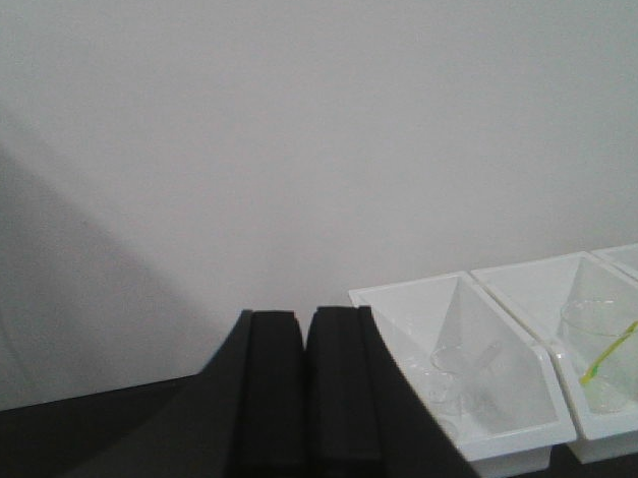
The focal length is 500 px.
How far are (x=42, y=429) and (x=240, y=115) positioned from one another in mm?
476

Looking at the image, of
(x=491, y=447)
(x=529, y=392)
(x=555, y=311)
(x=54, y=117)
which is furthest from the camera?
(x=555, y=311)

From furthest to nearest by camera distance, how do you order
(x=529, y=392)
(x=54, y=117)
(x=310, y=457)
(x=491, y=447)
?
(x=54, y=117)
(x=529, y=392)
(x=491, y=447)
(x=310, y=457)

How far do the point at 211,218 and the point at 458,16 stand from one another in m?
0.398

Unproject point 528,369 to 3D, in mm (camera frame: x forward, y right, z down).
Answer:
(494, 200, 124)

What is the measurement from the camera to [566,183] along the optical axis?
2.313 feet

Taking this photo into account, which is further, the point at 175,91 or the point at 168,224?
the point at 168,224

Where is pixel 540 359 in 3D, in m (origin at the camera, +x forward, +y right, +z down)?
(0.483, 0.207, 0.112)

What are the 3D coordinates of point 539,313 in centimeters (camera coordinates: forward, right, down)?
(67.8, 29.1, 9.8)

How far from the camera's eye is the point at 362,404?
0.082 m

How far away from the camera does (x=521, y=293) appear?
26.52 inches

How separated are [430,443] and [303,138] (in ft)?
1.911

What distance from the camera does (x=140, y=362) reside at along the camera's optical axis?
27.85 inches

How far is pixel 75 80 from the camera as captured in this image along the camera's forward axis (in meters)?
0.575

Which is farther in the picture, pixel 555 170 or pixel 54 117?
pixel 555 170

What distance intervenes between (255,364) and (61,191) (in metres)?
0.611

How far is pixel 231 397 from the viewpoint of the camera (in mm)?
81

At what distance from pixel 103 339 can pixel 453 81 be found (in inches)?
22.66

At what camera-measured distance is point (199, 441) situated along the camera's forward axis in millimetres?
69

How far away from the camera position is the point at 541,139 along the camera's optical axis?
2.224 feet

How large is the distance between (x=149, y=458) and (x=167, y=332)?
0.666 metres

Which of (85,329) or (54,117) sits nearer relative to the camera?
(54,117)

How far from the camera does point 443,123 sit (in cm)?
65.1
